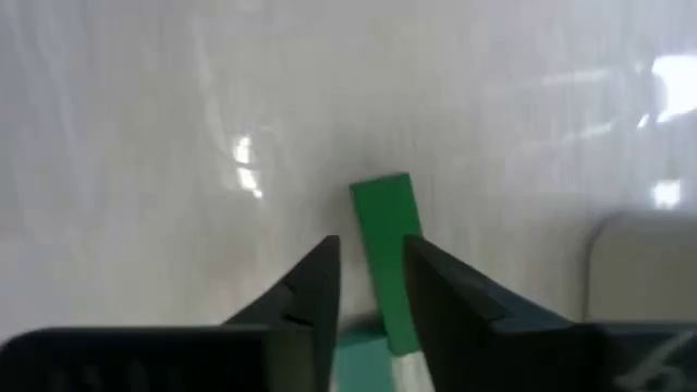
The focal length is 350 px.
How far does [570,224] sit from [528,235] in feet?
0.069

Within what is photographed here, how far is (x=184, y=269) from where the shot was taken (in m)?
0.150

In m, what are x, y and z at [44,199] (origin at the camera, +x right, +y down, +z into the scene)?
(-0.124, 0.003, 0.143)

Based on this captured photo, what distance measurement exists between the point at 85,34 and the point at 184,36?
3.8cm

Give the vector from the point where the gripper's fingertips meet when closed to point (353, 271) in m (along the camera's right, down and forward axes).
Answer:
(-0.008, 0.016, 0.047)

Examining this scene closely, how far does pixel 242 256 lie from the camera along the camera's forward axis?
152 mm

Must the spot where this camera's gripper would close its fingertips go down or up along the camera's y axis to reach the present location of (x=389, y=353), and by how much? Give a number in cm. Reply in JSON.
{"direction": "down", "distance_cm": 4.7}

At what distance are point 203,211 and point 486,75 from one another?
0.448ft

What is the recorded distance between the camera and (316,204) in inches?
6.05

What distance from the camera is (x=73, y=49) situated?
14.1 cm

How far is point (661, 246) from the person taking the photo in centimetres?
12.6

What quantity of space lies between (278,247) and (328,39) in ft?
0.299

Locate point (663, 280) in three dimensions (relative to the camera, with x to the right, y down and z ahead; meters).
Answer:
(0.108, 0.030, 0.120)

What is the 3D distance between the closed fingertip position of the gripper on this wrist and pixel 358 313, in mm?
60

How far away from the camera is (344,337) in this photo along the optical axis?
151 mm

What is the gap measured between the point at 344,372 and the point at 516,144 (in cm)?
12.4

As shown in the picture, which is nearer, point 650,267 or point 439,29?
point 650,267

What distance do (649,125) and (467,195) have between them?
9.4 centimetres

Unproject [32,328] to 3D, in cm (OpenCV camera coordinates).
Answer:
(-13.0, 5.6, 14.6)

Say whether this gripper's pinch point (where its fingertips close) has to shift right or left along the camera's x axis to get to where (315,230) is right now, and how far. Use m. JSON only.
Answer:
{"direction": "left", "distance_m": 0.024}

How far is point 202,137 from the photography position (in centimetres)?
14.8

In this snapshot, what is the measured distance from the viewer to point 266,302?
66mm

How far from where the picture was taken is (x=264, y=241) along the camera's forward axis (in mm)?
152
